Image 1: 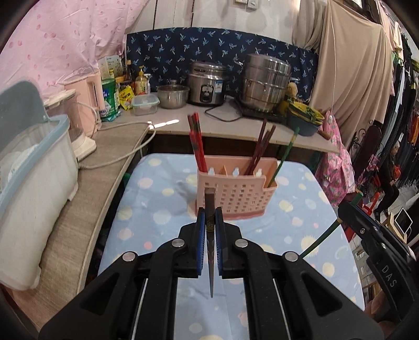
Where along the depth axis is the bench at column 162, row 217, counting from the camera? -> 0.383 meters.
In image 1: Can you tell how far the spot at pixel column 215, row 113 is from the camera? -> 0.849 meters.
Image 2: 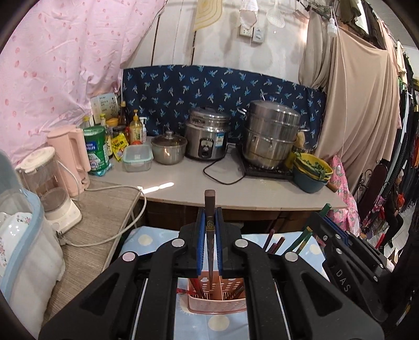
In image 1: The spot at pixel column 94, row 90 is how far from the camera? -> 0.443 meters.
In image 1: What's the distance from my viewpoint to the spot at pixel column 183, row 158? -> 0.574 meters.
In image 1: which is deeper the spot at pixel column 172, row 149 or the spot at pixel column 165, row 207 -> The spot at pixel column 172, row 149.
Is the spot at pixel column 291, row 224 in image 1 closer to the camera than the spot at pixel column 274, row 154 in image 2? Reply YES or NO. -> YES.
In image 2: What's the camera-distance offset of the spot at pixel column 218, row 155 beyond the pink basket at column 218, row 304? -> 0.653 meters.
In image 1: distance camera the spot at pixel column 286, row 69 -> 0.672 meters.
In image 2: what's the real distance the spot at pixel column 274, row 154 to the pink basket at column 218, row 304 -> 0.690 meters.
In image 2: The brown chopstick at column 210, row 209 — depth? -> 0.112 meters.
